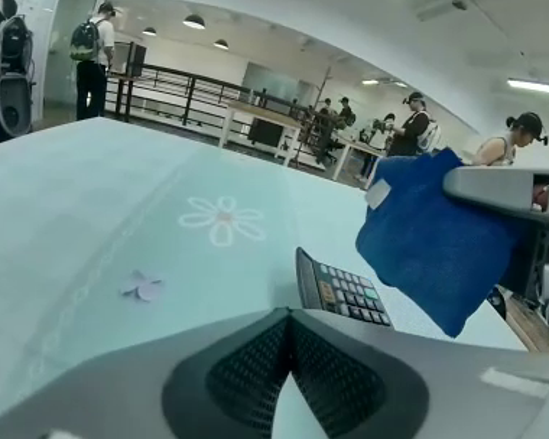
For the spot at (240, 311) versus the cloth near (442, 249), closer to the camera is the cloth near (442, 249).
